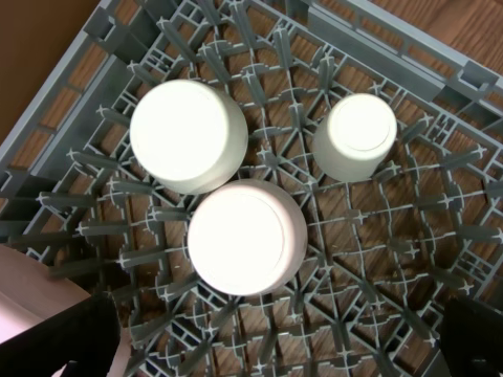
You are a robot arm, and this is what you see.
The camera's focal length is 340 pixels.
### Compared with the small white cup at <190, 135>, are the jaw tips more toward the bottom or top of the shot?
Bottom.

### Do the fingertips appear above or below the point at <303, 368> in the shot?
Above.

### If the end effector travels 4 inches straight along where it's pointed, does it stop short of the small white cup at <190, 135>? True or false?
True.

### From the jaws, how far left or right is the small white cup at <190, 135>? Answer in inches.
3.3 left

